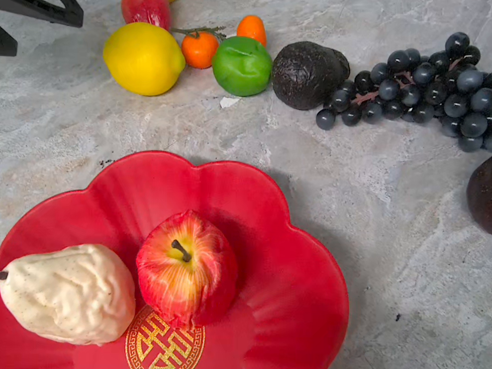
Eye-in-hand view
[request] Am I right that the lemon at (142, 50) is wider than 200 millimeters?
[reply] no
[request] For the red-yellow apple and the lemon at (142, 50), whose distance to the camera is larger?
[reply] the lemon
